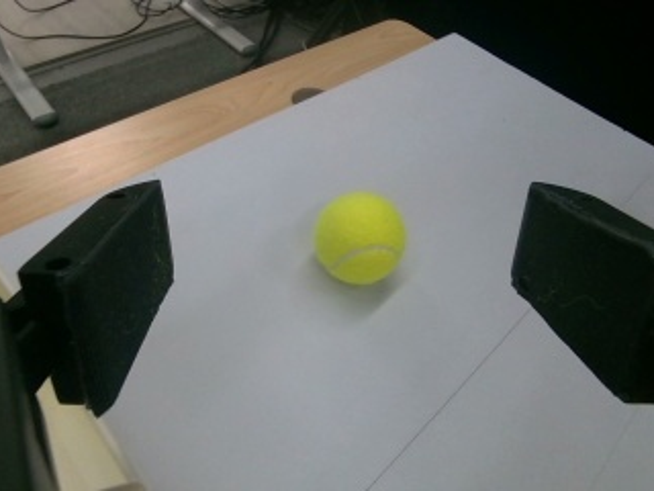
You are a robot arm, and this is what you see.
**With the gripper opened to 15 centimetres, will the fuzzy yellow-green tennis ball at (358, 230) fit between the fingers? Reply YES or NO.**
YES.

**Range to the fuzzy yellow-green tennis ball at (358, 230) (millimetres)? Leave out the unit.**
295

